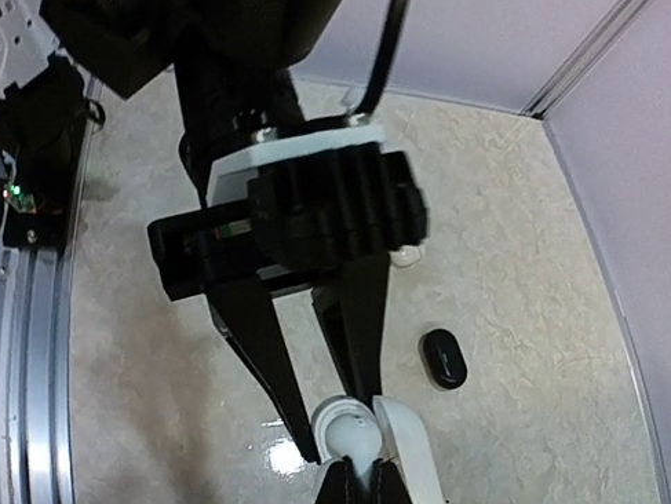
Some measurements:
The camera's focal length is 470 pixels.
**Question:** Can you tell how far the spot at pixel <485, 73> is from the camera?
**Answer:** Around 72.3 cm.

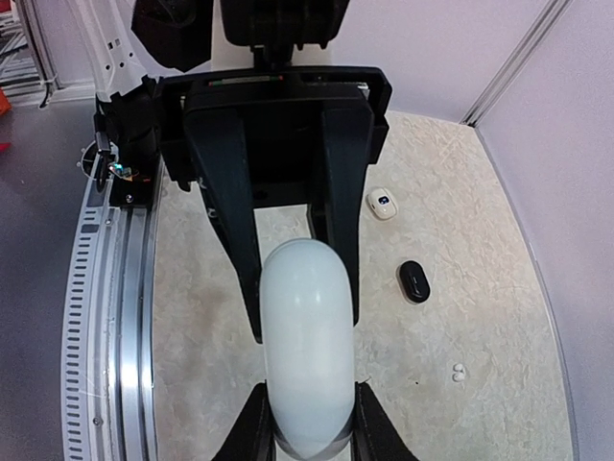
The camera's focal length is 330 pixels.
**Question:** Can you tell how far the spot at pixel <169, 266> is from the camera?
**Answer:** Around 41.4 cm.

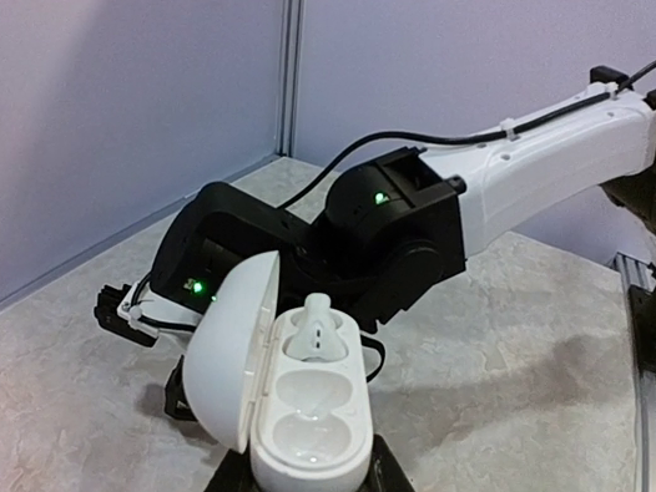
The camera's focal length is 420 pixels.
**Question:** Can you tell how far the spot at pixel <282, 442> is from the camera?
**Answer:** Around 7.4 cm.

